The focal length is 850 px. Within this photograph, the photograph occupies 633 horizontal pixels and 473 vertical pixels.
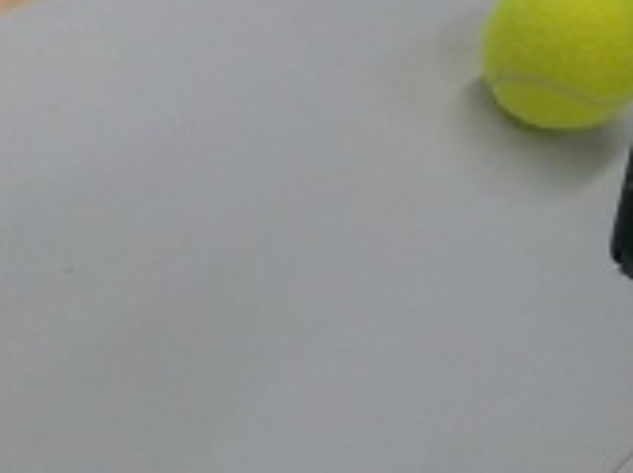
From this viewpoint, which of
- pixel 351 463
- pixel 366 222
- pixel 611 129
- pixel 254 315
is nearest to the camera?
pixel 351 463

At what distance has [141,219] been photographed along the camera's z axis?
307mm

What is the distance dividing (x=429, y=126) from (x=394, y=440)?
143 mm

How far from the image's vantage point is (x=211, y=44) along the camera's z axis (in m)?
0.372

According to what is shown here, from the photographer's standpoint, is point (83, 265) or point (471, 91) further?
point (471, 91)

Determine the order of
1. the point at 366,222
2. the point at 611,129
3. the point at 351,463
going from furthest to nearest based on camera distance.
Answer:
the point at 611,129 → the point at 366,222 → the point at 351,463

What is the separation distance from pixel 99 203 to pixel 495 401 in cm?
15.6

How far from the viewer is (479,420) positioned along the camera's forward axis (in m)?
0.277

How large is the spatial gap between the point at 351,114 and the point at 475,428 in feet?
0.469

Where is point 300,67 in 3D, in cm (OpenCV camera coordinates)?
(-0.8, -7.5, 37.0)

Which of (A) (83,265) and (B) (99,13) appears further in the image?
(B) (99,13)

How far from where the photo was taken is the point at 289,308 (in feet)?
0.960

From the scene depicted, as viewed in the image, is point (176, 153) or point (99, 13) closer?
point (176, 153)

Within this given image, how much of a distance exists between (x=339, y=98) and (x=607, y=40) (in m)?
0.107

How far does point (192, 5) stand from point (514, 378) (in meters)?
0.221

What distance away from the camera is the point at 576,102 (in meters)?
0.329

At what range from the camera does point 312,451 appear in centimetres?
26.3

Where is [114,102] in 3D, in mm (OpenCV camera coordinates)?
(-84, -56, 342)

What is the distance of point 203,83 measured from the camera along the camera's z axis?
35.5 centimetres

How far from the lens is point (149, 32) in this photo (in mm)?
370

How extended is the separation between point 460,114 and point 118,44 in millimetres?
152

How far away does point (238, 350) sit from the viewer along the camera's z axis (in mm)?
280

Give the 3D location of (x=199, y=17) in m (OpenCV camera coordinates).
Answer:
(-0.054, -0.101, 0.382)
